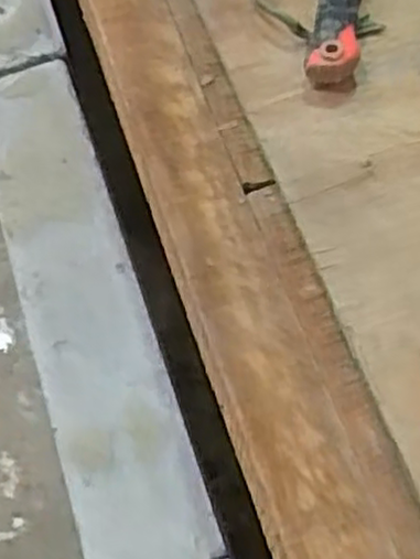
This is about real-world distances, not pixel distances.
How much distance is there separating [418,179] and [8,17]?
0.348 metres

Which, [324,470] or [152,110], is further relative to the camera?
[152,110]

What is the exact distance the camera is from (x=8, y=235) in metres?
0.526

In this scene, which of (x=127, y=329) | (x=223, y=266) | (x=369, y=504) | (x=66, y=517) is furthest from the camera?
(x=66, y=517)

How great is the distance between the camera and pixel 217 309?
39.3 cm

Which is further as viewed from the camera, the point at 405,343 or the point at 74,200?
the point at 74,200

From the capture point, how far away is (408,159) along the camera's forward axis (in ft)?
1.364

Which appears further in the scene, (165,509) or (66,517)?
(66,517)

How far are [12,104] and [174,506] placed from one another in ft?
0.954

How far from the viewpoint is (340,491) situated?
363mm

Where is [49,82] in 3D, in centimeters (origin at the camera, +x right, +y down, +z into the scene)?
(-11.6, -14.2, 56.6)

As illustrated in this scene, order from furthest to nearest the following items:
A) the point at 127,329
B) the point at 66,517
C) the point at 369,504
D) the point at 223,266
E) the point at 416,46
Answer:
the point at 66,517 → the point at 127,329 → the point at 416,46 → the point at 223,266 → the point at 369,504

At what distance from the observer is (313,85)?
16.96 inches

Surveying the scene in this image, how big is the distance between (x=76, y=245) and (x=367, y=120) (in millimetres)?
206

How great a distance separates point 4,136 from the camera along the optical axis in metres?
0.545

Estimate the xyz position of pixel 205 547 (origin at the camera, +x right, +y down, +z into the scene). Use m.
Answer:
(-0.002, 0.145, 0.455)

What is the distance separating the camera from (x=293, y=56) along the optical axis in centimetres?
43.9

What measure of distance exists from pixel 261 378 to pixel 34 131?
26.8 cm

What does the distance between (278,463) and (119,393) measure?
0.475 ft

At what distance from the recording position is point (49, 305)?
0.507 metres

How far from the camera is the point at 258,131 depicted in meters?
0.429

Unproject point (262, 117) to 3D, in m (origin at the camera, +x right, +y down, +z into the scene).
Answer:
(0.029, -0.089, 0.430)

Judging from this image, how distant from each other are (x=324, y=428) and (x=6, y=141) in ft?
1.000
